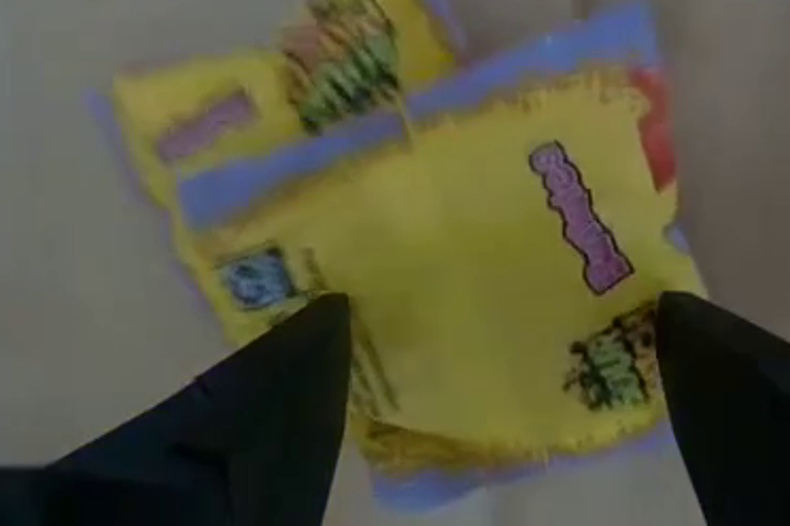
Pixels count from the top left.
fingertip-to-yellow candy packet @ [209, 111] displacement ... 47mm left / 29mm up / 18mm forward
